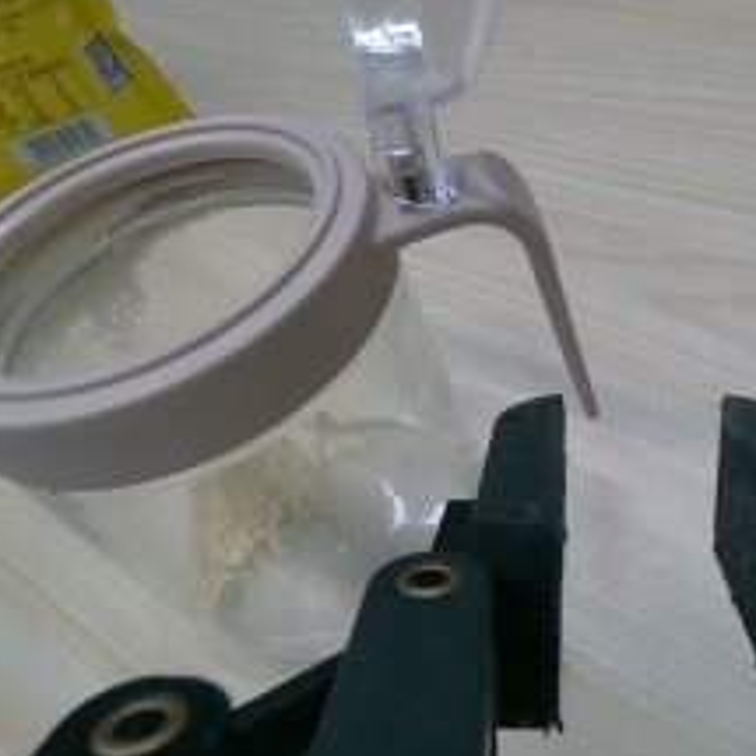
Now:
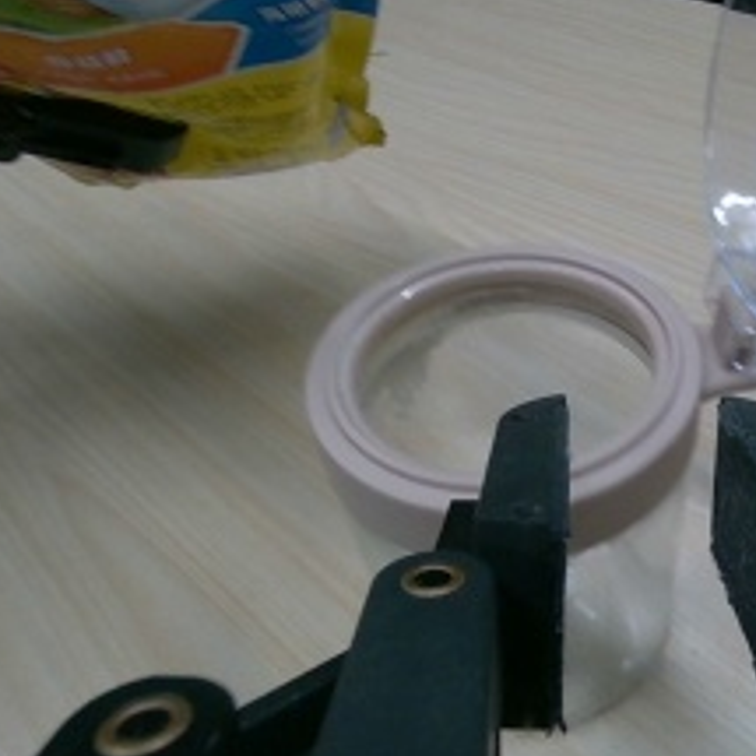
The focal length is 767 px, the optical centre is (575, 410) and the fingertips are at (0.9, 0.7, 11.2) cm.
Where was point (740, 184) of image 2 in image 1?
[393, 7]
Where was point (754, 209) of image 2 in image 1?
[412, 34]
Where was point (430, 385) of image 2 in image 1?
[152, 303]
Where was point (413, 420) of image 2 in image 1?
[137, 347]
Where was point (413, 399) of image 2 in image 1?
[130, 323]
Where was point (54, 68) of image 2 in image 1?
out of view
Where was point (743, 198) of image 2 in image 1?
[403, 25]
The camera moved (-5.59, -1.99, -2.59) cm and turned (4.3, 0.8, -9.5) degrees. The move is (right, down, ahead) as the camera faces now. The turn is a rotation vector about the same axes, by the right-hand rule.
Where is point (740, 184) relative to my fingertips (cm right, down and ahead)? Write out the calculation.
Same point in image 1: (393, 7)
Lens distortion: small
With the camera's turn undone = (393, 7) rotated by (-4.3, -0.8, 9.5) degrees = (451, 52)
Disparity in x = 451 − 740 = -289 px
Pixels from centre = 451 − 575 = -124 px
Depth = (focal length × move right − pixels from centre × move ahead) / disparity = (767 × (-5.59) − (-124) × (-2.59)) / (-289) = (-4287.53 − 321.16) / (-289) = -4608.69 / (-289) = 15.9 cm
Right of the camera = (x − centre x) × depth / focal length = (740 − 575) × 15.9 / 767 = 3.4 cm
Down from the camera = (y − centre y) × depth / focal length = (184 − 410) × 15.9 / 767 = -4.7 cm
Offset = (right, down, depth) − fingertips = (3.4, -4.7, 15.9) − (0.9, 0.7, 11.2) = (2.5, -5.4, 4.7) cm
Would the fingertips close on that exact spot? no
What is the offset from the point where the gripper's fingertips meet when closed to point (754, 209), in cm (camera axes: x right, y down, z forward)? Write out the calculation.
Same point in image 1: (412, 34)
Lens distortion: small
With the camera's turn undone = (412, 34) rotated by (-4.3, -0.8, 9.5) degrees = (464, 80)
Disparity in x = 464 − 754 = -290 px
Pixels from centre = 464 − 575 = -111 px
Depth = (focal length × move right − pixels from centre × move ahead) / disparity = (767 × (-5.59) − (-111) × (-2.59)) / (-290) = (-4287.53 − 287.49) / (-290) = -4575.02 / (-290) = 15.8 cm
Right of the camera = (x − centre x) × depth / focal length = (754 − 575) × 15.8 / 767 = 3.7 cm
Down from the camera = (y − centre y) × depth / focal length = (209 − 410) × 15.8 / 767 = -4.1 cm
Offset = (right, down, depth) − fingertips = (3.7, -4.1, 15.8) − (0.9, 0.7, 11.2) = (2.8, -4.8, 4.6) cm
Would the fingertips close on that exact spot? no
